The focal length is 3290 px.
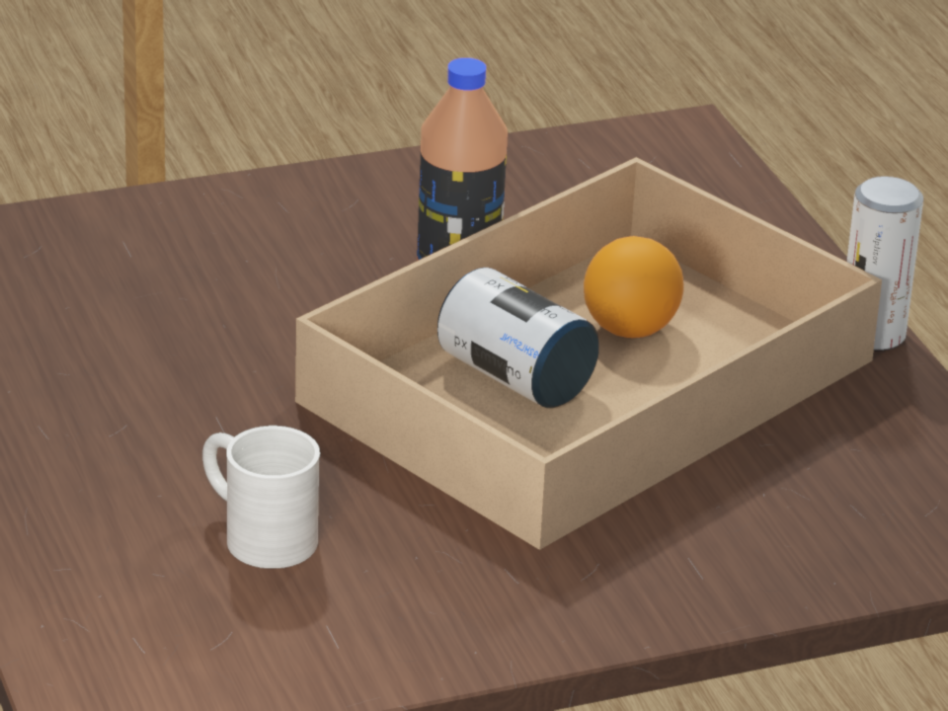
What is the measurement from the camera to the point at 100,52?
4909 millimetres

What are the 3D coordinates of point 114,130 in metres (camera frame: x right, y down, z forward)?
(-0.516, -0.322, 4.707)

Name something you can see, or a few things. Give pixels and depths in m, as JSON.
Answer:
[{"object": "can", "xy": [887, 249], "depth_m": 2.557}, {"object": "bottle", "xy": [460, 162], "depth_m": 2.599}]

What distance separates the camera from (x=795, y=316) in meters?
2.64

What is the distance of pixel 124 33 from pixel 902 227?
1415 mm

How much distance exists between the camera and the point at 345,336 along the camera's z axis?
99.24 inches

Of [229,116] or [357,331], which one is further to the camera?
[229,116]

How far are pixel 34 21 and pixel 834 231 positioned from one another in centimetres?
129.3

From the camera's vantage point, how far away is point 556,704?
88.77 inches

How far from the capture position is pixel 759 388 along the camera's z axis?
8.186 feet

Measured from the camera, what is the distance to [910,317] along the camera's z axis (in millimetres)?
4360

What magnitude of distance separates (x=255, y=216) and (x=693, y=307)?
38.3 centimetres

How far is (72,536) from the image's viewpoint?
7.738 feet

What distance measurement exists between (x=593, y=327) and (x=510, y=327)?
6.6 cm

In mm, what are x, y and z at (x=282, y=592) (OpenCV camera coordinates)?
(-134, 167, 2311)

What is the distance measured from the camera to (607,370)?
256.7cm

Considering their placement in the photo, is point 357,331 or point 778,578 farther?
point 357,331

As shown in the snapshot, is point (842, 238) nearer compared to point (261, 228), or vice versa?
point (261, 228)
